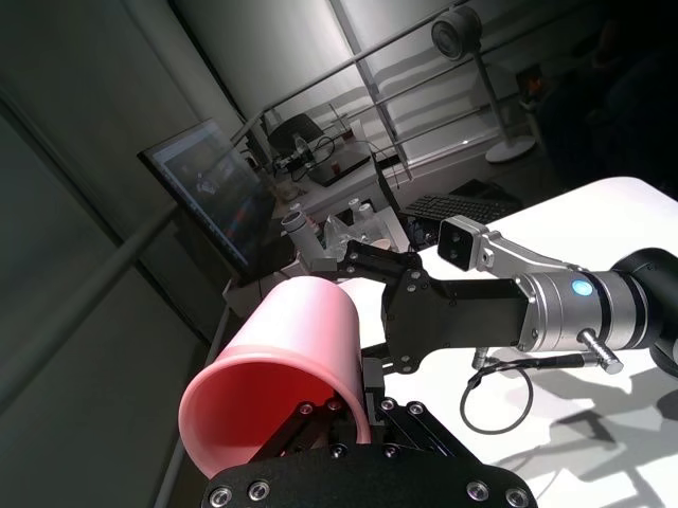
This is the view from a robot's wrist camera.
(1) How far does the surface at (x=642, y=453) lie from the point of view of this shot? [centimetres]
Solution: 33.8 centimetres
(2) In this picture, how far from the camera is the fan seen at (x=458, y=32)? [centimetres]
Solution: 224.1 centimetres
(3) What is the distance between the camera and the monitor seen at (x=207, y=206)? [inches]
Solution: 39.3 inches
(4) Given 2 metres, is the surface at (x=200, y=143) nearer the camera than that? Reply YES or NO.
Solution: YES
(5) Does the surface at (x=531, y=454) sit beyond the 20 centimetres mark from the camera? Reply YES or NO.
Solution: YES
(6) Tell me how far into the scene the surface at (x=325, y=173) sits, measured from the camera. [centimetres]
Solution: 177.6 centimetres
